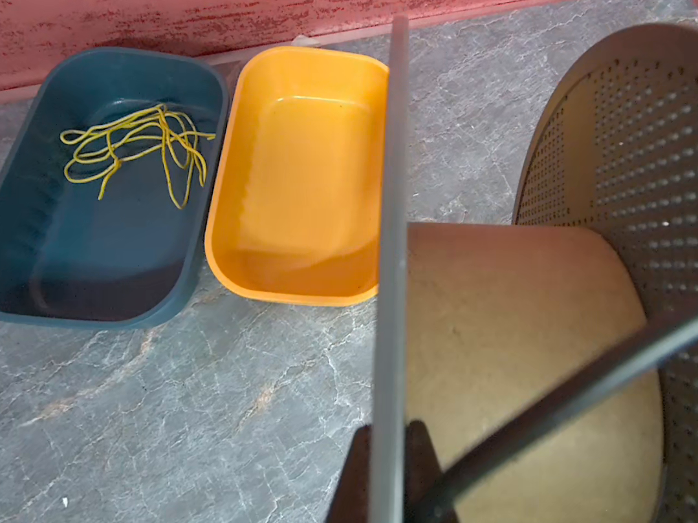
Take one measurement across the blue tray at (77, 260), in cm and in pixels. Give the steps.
Actual size ≈ 24.3 cm
Edges: (71, 326), (120, 49)
Size in pixels = √((120 - 71)² + (326 - 49)²) = 281 px
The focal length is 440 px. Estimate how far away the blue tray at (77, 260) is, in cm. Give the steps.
Distance from the camera = focal length × actual size / size in pixels = 440 × 24.3 / 281 = 38.0 cm
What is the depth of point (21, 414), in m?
0.351
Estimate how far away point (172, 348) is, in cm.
38.5
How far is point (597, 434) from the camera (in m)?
0.098
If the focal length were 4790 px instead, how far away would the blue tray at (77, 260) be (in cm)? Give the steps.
Distance from the camera = focal length × actual size / size in pixels = 4790 × 24.3 / 281 = 414.2 cm
